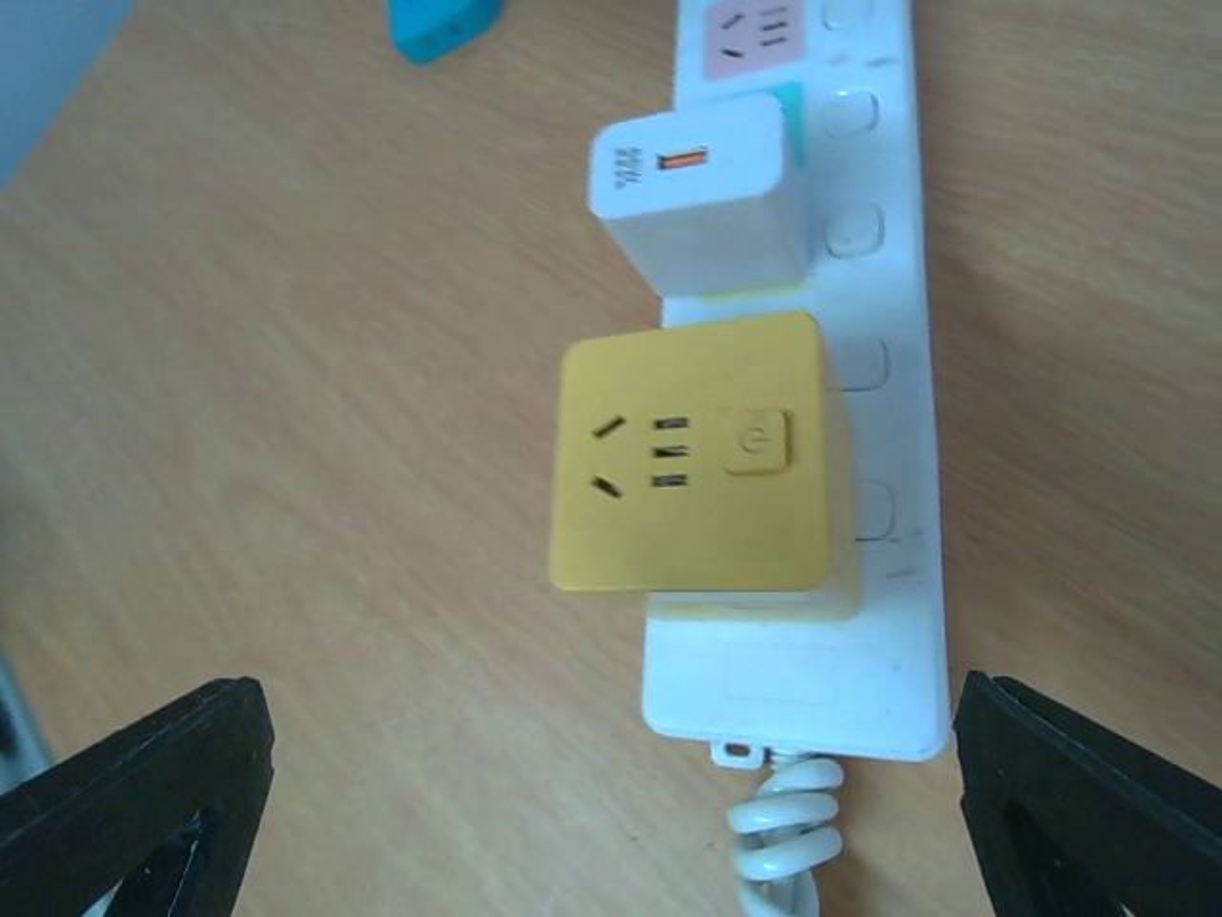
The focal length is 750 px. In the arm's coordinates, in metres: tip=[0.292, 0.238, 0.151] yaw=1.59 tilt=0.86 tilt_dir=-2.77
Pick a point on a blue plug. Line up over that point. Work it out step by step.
Blue plug: at (426, 27)
Spot straight below the gripper: (773, 719)
Error right in the image: about -0.138 m
Error up in the image: about 0.303 m
Image right, in the arm's axes = (cos(yaw), sin(yaw)) = (cos(1.59), sin(1.59)) = (-0.019, 1.000)
Image up, in the arm's axes = (-sin(yaw), cos(yaw)) = (-1.000, -0.019)
Move = error right * image right + error up * image up = -0.138 * (-0.019, 1.000) + 0.303 * (-1.000, -0.019) = (-0.300, -0.144) m
New position = tip + move = (0.292, 0.238) + (-0.300, -0.144) = (-0.008, 0.094) m
Length of the move = sqrt((-0.300)^2 + (-0.144)^2) = 0.333 m
Lined up before moving (within 0.02 m)? 0.333 >= 0.02, so no
